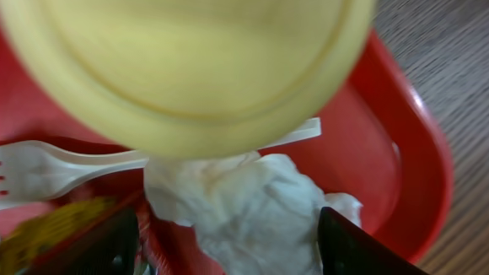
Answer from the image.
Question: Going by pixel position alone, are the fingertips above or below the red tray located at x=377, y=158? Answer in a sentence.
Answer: In the picture, the fingertips are below the red tray located at x=377, y=158.

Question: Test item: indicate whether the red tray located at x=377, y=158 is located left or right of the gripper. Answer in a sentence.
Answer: The lateral correction needed for the red tray located at x=377, y=158 is to the right.

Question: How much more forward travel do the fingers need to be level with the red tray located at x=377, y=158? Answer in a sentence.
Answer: Along the gripper's pointing direction, the red tray located at x=377, y=158 lies ahead of the fingertips by 0.048 m.

